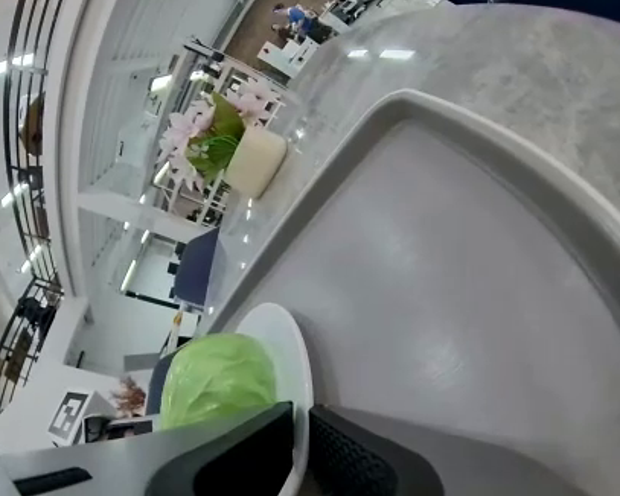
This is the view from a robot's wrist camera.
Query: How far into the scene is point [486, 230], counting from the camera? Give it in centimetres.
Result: It's 7.7 centimetres away.
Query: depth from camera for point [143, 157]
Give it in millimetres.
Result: Maybe 2160 millimetres.
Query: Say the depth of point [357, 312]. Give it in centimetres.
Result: 11.4 centimetres, roughly.
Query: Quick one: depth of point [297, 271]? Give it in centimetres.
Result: 17.6 centimetres.
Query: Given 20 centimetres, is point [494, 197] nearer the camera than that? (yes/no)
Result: Yes.
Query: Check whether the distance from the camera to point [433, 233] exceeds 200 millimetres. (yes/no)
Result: No.
